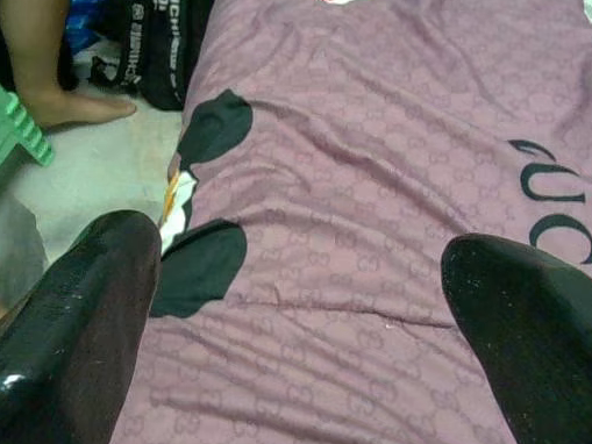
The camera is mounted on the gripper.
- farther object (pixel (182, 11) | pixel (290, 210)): pixel (182, 11)
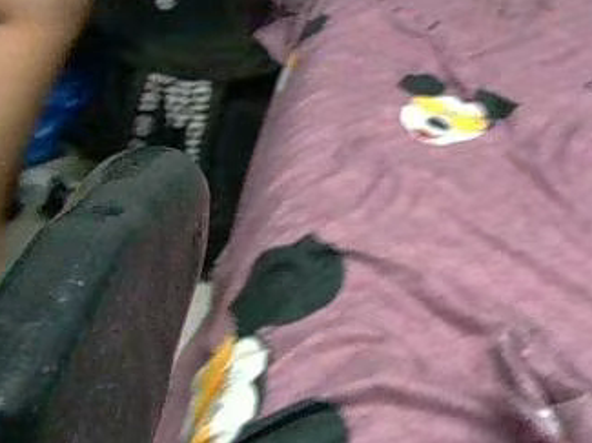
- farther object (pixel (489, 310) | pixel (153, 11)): pixel (153, 11)
